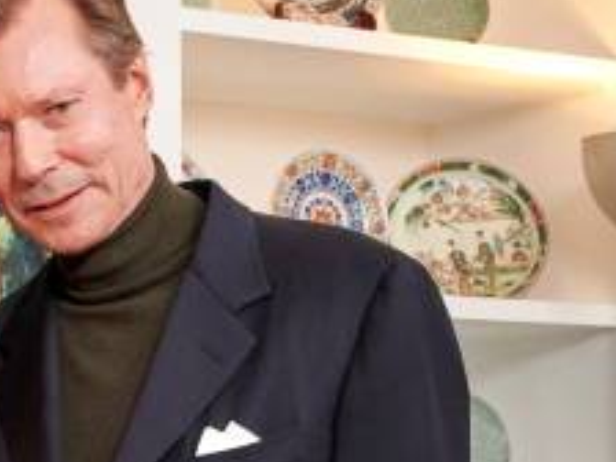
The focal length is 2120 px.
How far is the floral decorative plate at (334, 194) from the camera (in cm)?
340.6
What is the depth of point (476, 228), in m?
3.467
